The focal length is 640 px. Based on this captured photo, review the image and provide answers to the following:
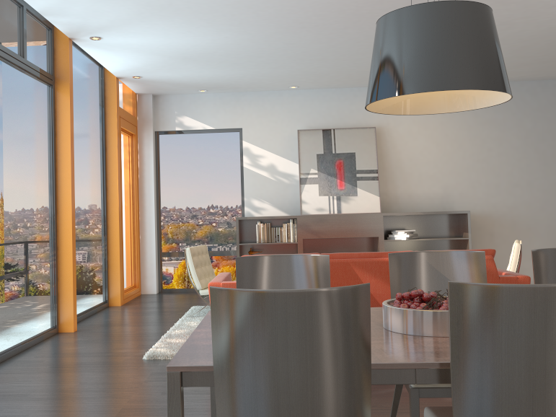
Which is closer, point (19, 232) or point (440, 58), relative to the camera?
point (440, 58)

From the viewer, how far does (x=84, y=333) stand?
660 cm

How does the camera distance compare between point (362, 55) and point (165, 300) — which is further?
point (165, 300)

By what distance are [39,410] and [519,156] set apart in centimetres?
830

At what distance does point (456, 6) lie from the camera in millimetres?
2376

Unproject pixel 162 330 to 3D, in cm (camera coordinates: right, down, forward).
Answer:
(-122, 128, 672)

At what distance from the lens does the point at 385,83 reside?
96.4 inches

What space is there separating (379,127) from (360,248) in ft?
6.61

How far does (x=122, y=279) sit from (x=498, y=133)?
611cm

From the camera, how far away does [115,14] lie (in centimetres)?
603

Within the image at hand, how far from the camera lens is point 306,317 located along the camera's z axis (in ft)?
5.84

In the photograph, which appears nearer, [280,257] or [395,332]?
[395,332]

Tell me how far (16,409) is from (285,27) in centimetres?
453

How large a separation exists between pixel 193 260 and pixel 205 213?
2857 mm

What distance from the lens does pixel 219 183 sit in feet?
33.4

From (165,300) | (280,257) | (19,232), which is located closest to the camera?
(280,257)

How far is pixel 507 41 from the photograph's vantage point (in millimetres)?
7652

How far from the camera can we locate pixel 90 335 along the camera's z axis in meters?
6.47

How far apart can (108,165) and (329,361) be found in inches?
290

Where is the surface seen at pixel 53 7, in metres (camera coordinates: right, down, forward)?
(-2.08, -1.85, 5.75)

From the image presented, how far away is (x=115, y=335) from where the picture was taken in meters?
6.48

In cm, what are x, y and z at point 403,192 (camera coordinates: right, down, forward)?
(195, -26, 1007)

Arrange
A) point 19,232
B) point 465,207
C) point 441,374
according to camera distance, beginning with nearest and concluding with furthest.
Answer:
point 441,374
point 19,232
point 465,207
